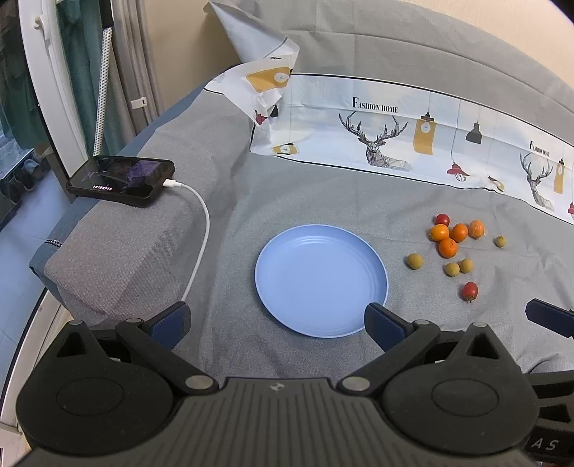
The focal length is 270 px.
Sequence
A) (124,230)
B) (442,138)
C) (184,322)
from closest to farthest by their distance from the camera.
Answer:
1. (184,322)
2. (124,230)
3. (442,138)

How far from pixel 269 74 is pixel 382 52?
0.948 feet

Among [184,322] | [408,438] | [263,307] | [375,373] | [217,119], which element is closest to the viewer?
[408,438]

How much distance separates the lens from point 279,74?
54.7 centimetres

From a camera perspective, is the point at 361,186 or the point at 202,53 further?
the point at 202,53

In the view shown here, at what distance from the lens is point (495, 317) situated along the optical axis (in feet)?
1.071

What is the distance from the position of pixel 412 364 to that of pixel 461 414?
0.027 m

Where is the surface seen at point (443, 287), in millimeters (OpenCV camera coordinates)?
(270, 78, 377)

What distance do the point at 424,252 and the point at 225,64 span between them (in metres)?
0.806

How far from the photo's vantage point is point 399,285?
0.385m

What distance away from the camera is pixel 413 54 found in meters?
0.482

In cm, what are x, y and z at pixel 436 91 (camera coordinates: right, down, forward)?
(40.6, -38.6, 52.4)

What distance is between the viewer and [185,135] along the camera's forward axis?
37.0 cm

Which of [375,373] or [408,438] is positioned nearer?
[408,438]

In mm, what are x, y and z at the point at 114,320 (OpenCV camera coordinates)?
(-153, 74, 206)

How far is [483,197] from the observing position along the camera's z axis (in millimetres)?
519

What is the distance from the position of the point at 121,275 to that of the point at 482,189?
2.498ft

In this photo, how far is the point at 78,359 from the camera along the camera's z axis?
0.184ft

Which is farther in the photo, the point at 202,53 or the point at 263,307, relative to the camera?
the point at 202,53

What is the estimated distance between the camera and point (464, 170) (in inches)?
23.01

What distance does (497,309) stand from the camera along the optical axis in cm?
33.6

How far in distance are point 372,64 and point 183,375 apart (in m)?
0.709

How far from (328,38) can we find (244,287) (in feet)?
1.950
